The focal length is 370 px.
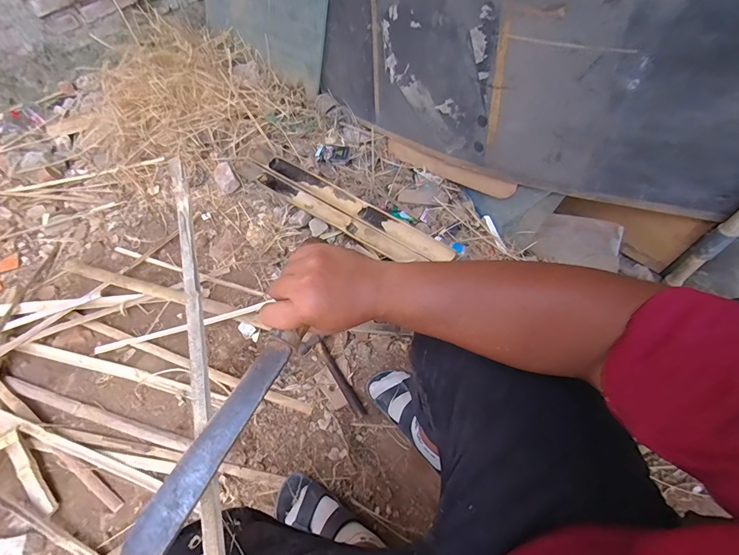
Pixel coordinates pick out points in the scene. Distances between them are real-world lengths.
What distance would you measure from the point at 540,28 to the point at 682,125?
0.970 feet

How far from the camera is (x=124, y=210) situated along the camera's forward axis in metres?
1.168

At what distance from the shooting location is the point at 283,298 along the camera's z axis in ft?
1.145

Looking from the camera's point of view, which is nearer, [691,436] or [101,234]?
[691,436]

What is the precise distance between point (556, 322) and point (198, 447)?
1.051ft

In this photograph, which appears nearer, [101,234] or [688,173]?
[688,173]

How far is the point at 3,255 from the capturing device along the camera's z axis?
1090 millimetres

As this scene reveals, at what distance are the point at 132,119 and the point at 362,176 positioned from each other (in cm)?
83.2

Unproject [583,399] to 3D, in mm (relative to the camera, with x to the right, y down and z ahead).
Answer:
(194, 111, 331)

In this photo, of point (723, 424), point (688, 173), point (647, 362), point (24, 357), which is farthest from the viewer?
point (24, 357)

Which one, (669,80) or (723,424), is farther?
(669,80)

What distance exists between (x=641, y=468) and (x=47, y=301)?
1288 millimetres

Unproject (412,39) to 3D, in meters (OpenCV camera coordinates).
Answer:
(0.105, -0.580, 0.891)

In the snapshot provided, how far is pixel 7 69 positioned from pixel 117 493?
1.643 m

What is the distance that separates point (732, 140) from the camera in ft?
2.023

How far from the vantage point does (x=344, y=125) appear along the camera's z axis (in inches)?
48.20

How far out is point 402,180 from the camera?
1082 mm

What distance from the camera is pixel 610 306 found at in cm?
28.8

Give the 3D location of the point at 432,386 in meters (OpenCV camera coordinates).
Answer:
(0.074, 0.129, 0.432)

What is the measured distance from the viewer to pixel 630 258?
938mm

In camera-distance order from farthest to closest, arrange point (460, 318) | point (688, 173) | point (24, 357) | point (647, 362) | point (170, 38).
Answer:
point (170, 38)
point (24, 357)
point (688, 173)
point (460, 318)
point (647, 362)

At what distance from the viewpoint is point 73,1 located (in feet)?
4.565

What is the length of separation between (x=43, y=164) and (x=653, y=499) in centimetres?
170.4
